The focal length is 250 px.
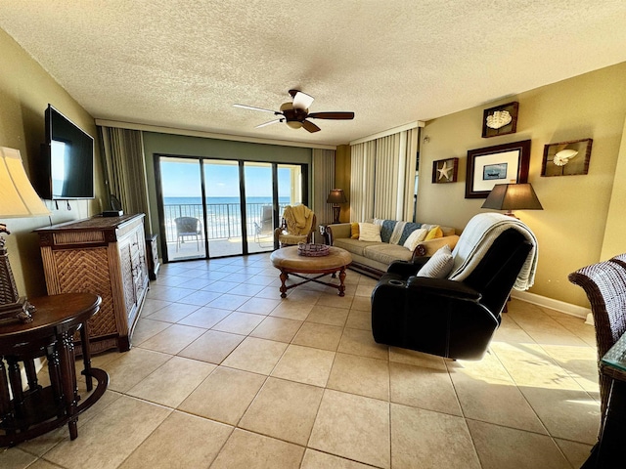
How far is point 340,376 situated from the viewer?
175cm

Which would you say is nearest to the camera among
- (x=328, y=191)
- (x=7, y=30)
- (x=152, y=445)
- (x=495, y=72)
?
(x=152, y=445)

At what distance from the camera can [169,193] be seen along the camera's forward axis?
4750 millimetres

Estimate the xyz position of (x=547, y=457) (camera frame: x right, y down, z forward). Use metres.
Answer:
(1.13, 1.07, 1.19)

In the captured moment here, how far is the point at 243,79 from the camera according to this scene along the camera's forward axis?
2584mm

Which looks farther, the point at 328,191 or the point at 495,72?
the point at 328,191

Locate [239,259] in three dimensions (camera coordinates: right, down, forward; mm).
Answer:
(-1521, 514, 5102)

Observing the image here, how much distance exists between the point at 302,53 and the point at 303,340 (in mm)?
2471

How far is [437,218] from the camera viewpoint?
13.2ft

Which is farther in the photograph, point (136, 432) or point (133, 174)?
point (133, 174)

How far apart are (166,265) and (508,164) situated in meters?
5.61

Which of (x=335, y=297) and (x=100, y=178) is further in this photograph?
(x=100, y=178)

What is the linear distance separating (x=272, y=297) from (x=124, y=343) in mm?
1505

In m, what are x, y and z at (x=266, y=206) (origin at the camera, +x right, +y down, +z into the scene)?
(-1.08, -0.65, 5.74)

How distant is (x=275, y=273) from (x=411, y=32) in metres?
3.43

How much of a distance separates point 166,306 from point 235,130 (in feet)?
10.7

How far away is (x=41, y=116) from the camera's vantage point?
86.1 inches

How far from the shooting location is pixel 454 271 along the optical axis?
6.95 feet

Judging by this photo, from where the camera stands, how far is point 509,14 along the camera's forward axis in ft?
5.43

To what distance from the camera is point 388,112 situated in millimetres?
3678

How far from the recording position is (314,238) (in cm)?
599

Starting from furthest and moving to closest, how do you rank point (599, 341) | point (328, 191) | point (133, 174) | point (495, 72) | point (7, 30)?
point (328, 191) → point (133, 174) → point (495, 72) → point (7, 30) → point (599, 341)

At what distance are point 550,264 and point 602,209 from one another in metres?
0.71
